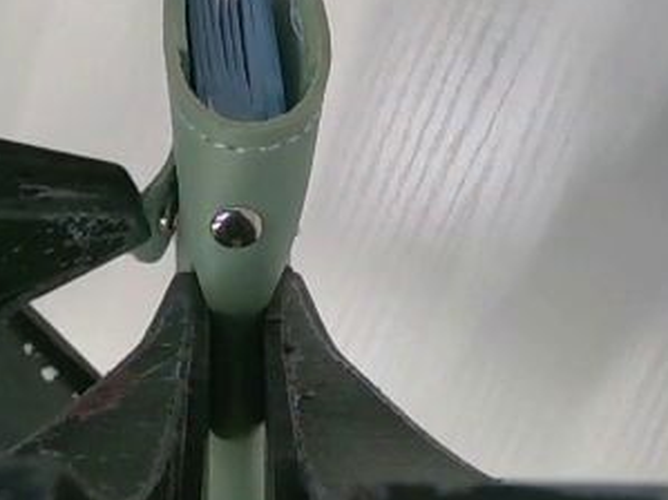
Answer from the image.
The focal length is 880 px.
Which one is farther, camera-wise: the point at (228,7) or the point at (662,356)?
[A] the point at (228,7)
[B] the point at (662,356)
[B]
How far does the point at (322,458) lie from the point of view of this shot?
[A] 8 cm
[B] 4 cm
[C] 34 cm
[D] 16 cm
[A]
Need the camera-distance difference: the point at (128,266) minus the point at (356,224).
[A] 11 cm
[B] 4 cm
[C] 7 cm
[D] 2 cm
[C]
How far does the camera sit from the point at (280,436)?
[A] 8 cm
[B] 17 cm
[A]
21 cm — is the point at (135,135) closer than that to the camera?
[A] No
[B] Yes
[A]
